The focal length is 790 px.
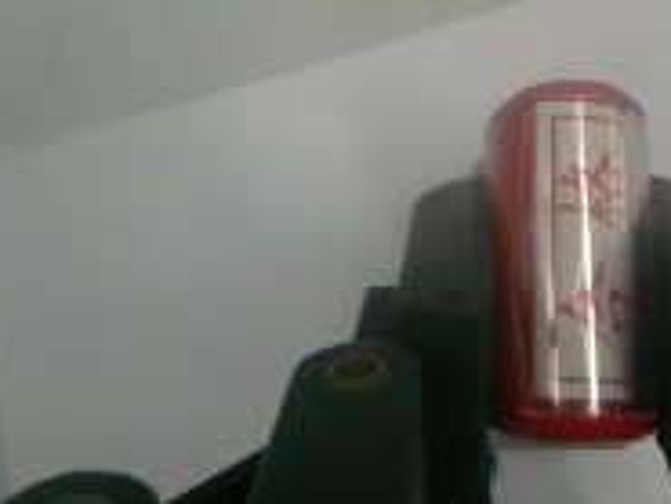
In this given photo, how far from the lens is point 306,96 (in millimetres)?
141

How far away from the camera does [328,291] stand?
13.3 centimetres

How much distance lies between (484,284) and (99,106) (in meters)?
0.091

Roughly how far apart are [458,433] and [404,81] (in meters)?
0.079

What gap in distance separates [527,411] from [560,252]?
18 millimetres

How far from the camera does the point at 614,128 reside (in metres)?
0.088

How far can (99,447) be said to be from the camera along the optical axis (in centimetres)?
13.4

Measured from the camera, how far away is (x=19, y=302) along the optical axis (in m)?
0.141

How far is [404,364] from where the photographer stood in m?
0.072

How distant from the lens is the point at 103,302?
5.46 inches

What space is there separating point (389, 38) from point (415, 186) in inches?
1.15

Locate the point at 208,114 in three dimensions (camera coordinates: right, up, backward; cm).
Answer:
(-2.1, 2.4, -14.3)

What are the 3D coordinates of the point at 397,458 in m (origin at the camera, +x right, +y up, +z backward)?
(0.005, -0.016, -0.061)

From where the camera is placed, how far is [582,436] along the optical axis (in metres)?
0.082

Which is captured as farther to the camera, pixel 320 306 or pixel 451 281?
pixel 320 306

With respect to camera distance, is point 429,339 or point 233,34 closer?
point 429,339

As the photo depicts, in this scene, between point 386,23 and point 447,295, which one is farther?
point 386,23
